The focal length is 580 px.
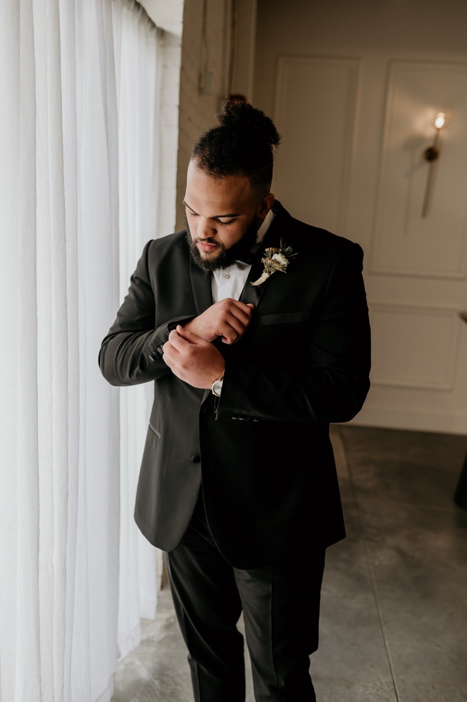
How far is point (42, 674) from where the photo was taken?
140cm

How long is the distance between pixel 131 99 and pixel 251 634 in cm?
160

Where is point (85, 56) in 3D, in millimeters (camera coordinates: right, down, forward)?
(-381, -758, 1495)

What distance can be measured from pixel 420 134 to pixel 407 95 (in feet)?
0.91

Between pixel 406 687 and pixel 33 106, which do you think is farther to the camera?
pixel 406 687

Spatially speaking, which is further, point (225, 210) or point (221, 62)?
point (221, 62)

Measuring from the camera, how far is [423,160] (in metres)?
4.20

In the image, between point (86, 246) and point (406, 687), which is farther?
point (406, 687)

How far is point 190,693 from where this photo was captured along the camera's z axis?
1.96 metres

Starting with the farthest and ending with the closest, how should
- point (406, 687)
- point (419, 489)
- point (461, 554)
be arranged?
1. point (419, 489)
2. point (461, 554)
3. point (406, 687)

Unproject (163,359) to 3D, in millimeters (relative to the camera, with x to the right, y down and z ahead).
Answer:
(-145, 18, 1202)

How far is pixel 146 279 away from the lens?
1.39 meters

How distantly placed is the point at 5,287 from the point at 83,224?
18.8 inches

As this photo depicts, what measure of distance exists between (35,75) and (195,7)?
4.42 feet

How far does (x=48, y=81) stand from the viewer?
1.25 meters

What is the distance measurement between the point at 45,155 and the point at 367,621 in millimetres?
2107

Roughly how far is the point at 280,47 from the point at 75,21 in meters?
3.20

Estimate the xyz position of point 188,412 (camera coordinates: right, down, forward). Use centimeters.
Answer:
(-10, 14, 135)

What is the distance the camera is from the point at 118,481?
1.86 meters

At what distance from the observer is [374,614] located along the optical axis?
2402 mm

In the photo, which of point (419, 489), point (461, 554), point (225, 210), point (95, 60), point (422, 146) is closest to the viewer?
point (225, 210)

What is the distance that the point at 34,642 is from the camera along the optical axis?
4.26 feet

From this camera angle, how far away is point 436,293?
4.39m
